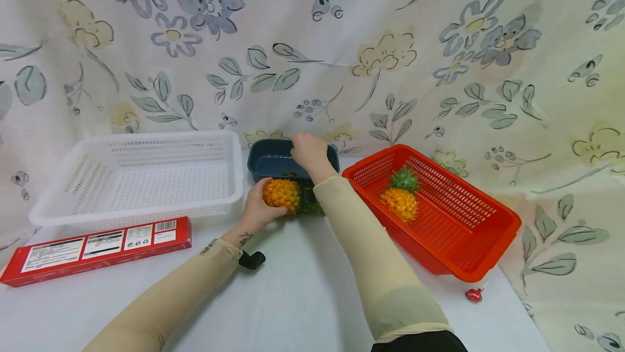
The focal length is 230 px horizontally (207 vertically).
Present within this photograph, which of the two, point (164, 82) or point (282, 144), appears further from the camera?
point (282, 144)

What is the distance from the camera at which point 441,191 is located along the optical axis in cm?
61.9

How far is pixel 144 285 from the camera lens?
398 mm

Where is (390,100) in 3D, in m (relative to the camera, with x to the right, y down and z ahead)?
(0.194, -0.211, 0.571)

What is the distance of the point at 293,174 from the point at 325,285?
0.30m

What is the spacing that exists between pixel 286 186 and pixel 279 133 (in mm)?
221

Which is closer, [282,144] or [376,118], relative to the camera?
[376,118]

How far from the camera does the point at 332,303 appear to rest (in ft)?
1.41

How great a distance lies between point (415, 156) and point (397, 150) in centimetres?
5.3

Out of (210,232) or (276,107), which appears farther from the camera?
(276,107)

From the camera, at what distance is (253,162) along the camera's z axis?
0.68 meters

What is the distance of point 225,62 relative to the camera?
495 millimetres

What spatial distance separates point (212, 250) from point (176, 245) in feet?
0.43

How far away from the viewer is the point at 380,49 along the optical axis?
476 mm

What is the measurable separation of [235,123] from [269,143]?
12.9 centimetres

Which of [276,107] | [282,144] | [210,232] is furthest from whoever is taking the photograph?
[282,144]

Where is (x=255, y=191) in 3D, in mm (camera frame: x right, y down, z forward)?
(-123, 37, 485)

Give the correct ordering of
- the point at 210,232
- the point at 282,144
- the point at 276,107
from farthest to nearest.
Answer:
the point at 282,144
the point at 276,107
the point at 210,232

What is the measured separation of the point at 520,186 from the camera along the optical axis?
529mm

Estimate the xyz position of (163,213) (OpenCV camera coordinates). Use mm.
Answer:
(-315, 87, 479)

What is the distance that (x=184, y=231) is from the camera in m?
0.47

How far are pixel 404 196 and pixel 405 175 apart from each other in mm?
96

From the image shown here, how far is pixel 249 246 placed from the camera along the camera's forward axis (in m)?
0.49
